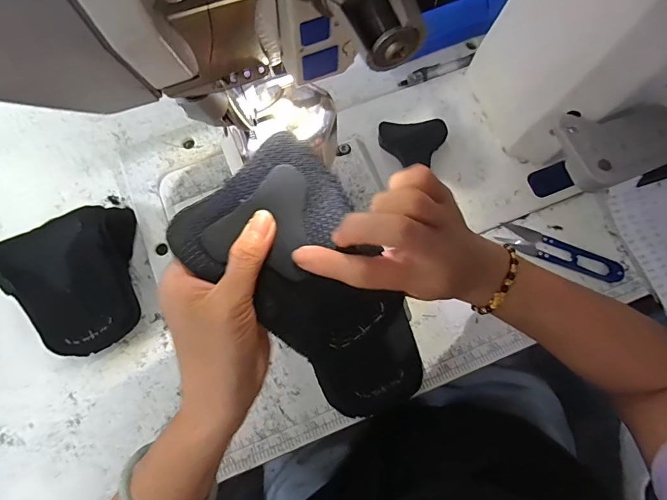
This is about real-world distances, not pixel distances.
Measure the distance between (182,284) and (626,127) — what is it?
1.185ft

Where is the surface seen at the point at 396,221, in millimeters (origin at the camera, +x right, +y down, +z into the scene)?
(31, -14, 199)

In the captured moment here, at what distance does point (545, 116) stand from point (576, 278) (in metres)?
0.158

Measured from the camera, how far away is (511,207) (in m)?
0.418

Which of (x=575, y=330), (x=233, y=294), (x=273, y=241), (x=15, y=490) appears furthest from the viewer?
(x=15, y=490)

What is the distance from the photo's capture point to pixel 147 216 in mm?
418

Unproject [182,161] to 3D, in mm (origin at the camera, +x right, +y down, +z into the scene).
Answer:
(-157, -92, 433)

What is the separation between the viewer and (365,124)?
438 mm

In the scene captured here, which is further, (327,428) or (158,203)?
(158,203)

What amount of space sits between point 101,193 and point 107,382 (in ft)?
0.657

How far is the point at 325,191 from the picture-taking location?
0.250 meters

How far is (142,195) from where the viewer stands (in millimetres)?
425

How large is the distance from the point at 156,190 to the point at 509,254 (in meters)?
0.341

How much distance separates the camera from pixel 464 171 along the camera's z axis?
42.8 cm

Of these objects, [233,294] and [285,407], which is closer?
[233,294]

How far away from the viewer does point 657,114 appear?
1.112 ft

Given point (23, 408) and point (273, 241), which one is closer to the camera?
point (273, 241)

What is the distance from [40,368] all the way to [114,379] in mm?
71

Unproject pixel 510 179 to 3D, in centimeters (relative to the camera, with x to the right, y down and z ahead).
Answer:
(18.3, -7.3, 42.6)

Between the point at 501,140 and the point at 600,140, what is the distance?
0.112 meters

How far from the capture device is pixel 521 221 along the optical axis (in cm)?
41.9

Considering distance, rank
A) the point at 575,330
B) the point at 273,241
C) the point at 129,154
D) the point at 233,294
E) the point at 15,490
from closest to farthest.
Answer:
the point at 233,294
the point at 273,241
the point at 575,330
the point at 15,490
the point at 129,154

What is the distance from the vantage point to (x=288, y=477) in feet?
1.649
